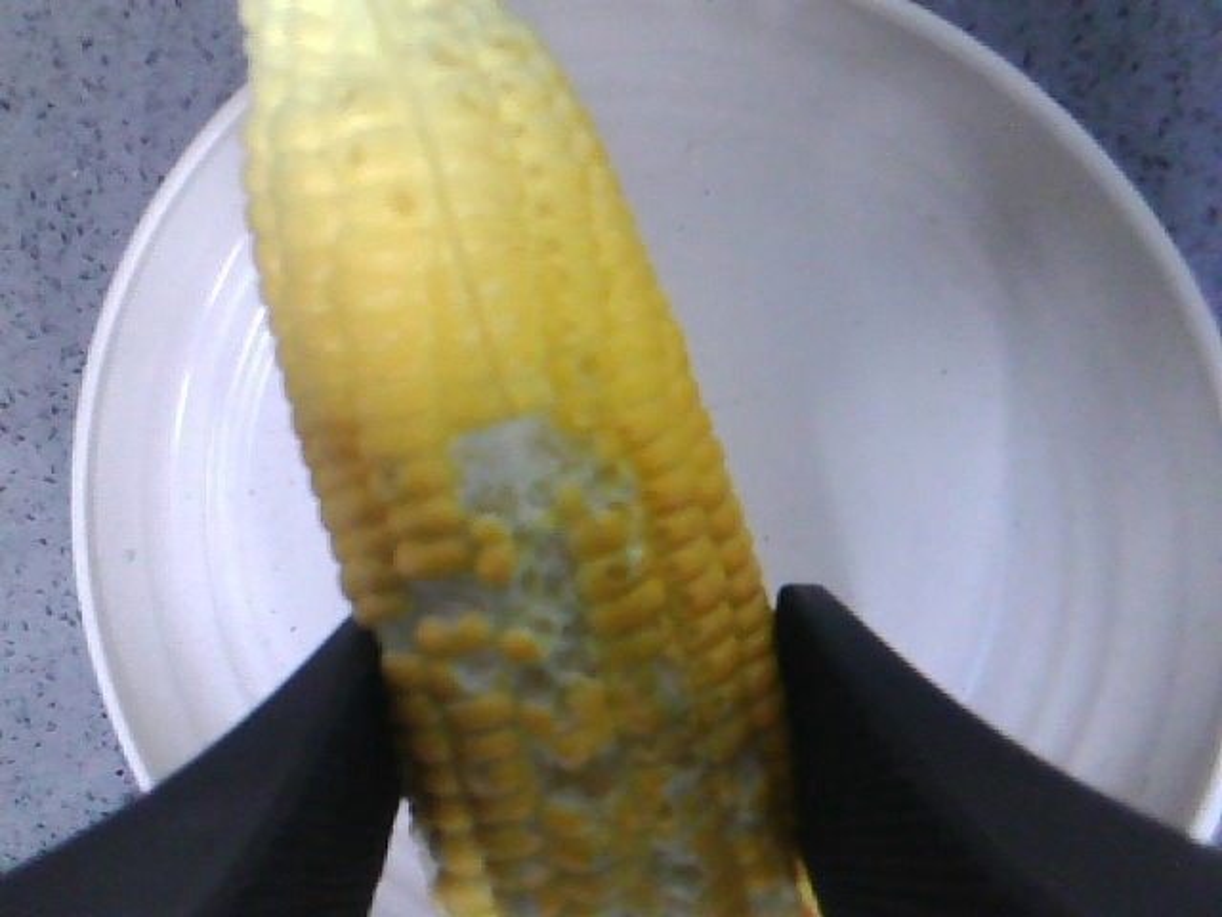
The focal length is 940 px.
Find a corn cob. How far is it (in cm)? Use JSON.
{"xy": [541, 543], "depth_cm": 9.3}
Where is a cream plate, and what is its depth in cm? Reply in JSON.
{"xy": [951, 335], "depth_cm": 15.1}
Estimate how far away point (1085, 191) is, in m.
0.137
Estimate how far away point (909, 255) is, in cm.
15.2
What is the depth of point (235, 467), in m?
0.184
